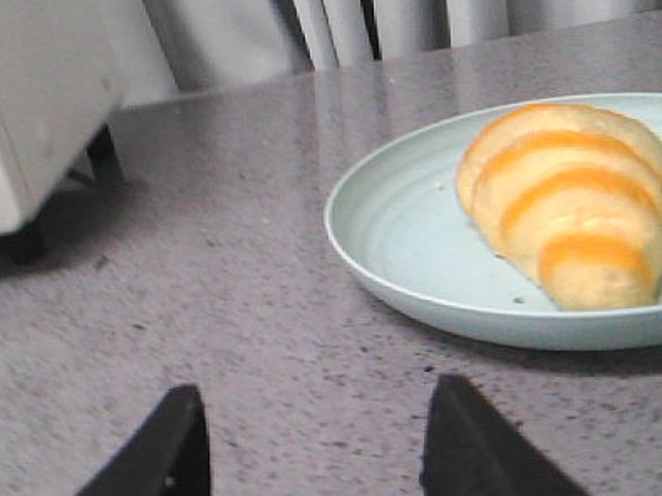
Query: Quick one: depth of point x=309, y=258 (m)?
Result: 0.364 m
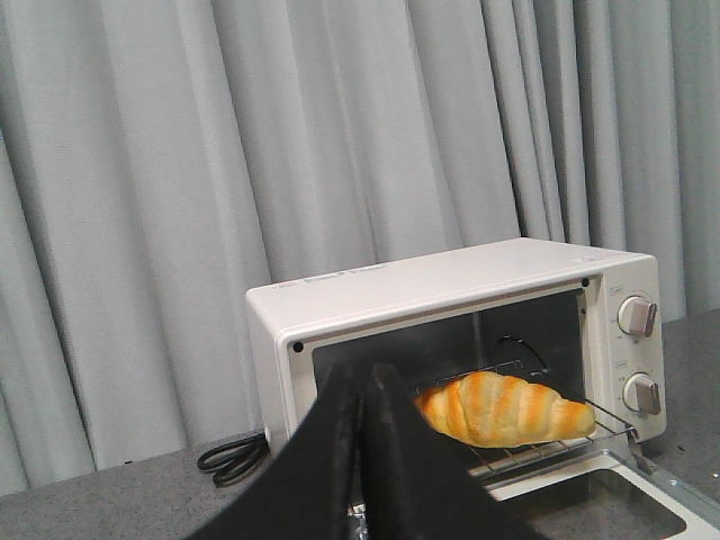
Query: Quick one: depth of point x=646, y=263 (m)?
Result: 0.507 m
